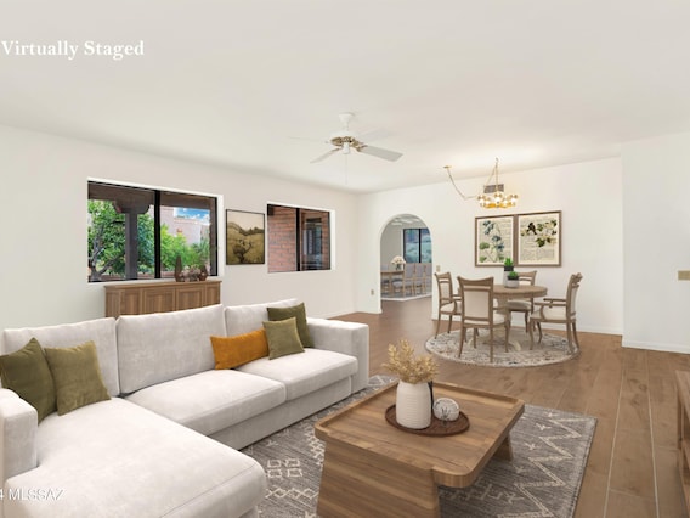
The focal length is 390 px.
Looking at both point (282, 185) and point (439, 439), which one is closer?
point (439, 439)

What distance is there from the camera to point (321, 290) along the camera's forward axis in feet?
25.9

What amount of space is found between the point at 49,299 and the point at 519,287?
573cm

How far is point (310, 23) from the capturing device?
95.5 inches

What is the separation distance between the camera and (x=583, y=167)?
6.01 metres

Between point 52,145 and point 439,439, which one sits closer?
point 439,439

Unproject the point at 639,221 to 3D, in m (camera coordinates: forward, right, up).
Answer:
(4.97, 3.76, 0.47)

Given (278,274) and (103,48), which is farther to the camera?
(278,274)

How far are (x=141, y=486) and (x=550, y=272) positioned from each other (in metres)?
6.42

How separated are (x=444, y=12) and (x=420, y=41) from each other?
312 millimetres

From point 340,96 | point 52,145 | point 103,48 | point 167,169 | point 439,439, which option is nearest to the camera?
point 439,439

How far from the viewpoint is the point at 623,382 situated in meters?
3.77

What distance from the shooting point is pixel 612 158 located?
5764 mm

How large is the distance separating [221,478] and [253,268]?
16.9ft

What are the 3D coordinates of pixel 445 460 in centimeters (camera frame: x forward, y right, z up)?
(174, 45, -90)

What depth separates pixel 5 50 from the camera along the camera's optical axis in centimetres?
269

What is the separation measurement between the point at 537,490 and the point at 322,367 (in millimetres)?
1613

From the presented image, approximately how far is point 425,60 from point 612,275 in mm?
4800

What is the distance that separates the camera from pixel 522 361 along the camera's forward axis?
4.50 m

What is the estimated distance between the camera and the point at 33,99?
11.4 feet

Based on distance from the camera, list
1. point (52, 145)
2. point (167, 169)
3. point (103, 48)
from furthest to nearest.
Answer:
point (167, 169) > point (52, 145) > point (103, 48)

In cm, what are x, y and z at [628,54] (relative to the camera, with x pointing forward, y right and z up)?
(280, 204, 147)

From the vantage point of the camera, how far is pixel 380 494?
1785mm
